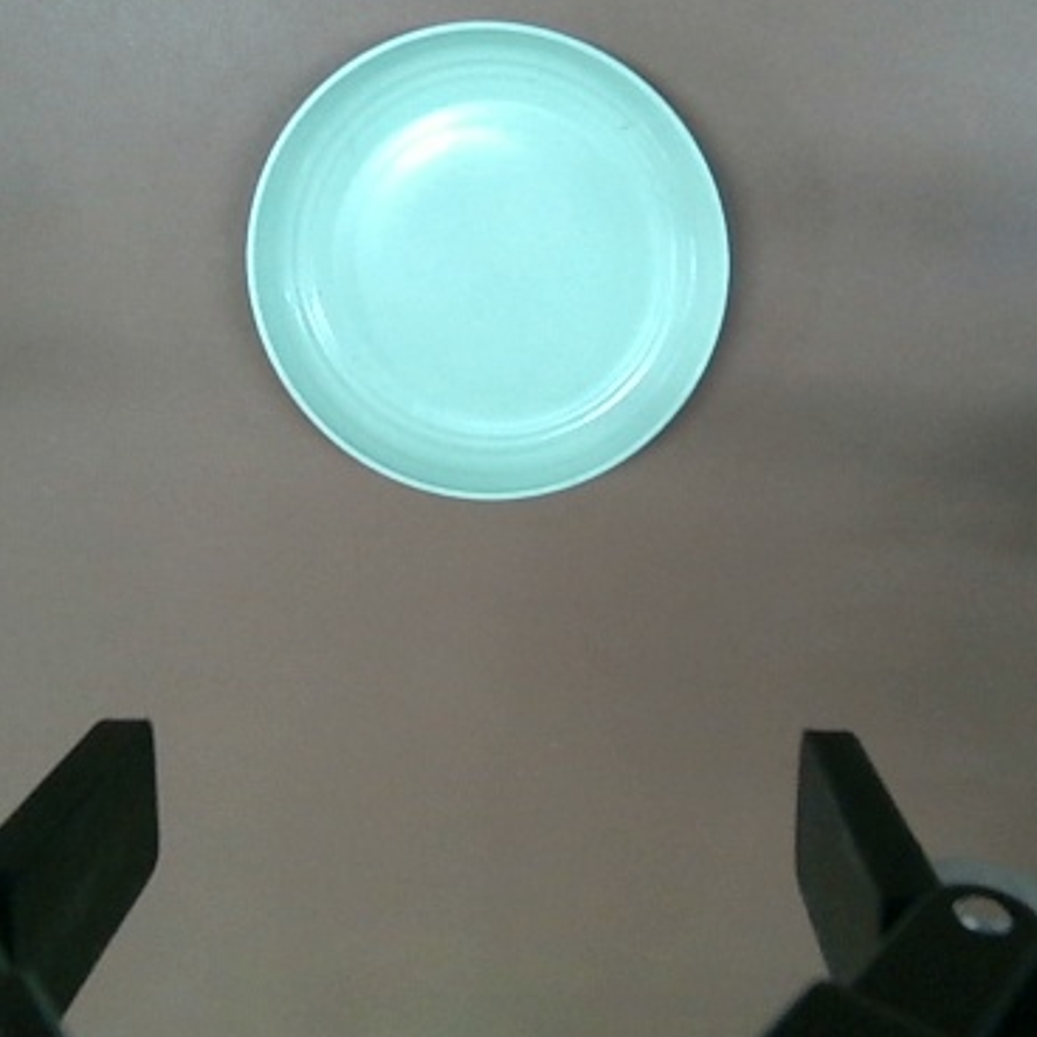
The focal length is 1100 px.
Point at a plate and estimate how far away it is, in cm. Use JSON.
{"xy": [488, 263], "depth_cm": 47.1}
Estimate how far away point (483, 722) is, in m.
0.534
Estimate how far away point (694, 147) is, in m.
0.436
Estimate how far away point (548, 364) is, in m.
0.480
